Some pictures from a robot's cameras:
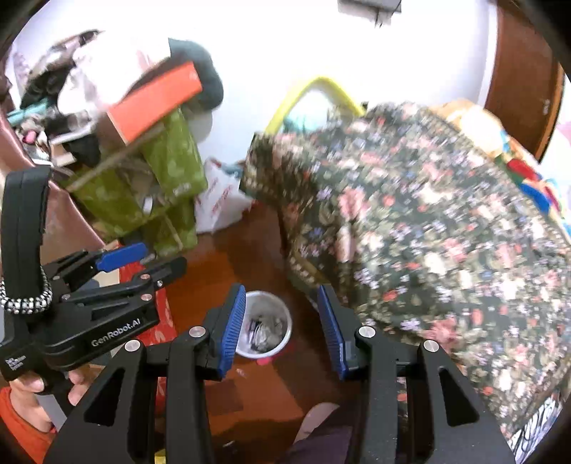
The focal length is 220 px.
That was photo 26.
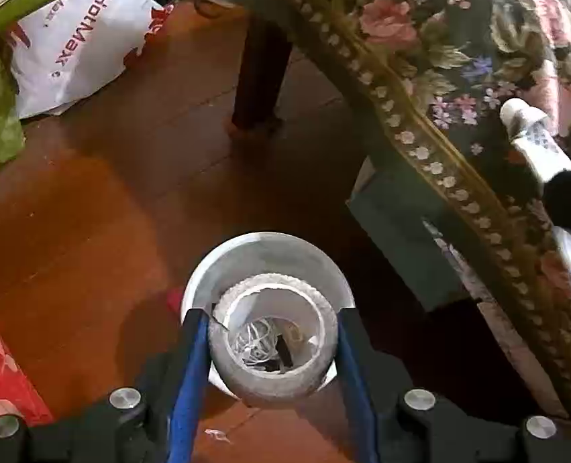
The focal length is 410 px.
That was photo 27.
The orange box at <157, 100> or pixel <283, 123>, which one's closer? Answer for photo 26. The orange box at <157, 100>
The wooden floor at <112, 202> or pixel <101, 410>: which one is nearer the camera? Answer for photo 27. Pixel <101, 410>
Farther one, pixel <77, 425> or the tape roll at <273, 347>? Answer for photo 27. The tape roll at <273, 347>
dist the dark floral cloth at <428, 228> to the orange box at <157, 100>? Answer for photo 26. 62.1 centimetres
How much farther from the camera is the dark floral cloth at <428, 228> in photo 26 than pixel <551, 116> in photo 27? 7.9 centimetres
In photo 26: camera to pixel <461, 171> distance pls 41.3 centimetres
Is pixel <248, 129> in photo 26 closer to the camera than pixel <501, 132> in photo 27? No
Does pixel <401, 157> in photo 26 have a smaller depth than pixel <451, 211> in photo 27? No
